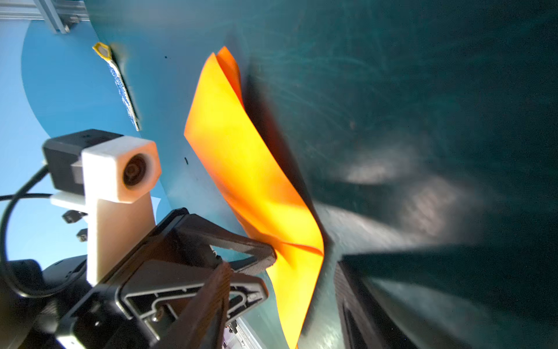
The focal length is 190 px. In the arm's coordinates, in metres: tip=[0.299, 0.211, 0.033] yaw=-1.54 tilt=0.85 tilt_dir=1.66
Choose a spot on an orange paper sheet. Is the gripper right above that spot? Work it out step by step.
Orange paper sheet: pixel (270, 208)
Spot straight below the gripper: (306, 248)
Offset right in the image ~ -0.027 m
Offset up in the image ~ 0.009 m
Image right, in the arm's axes = (cos(yaw), sin(yaw)) = (cos(-1.54), sin(-1.54)) = (0.031, -1.000)
Image up, in the arm's axes = (-sin(yaw), cos(yaw)) = (1.000, 0.031)
Move = offset right * image right + offset up * image up = -0.027 * (0.031, -1.000) + 0.009 * (1.000, 0.031) = (0.008, 0.027) m
Goal = tip + move = (0.299, 0.211) + (0.008, 0.027) = (0.307, 0.238) m
Distance to move = sqrt(0.008**2 + 0.027**2) = 0.028 m
Lined up (within 0.02 m)? 0.028 >= 0.02, so no
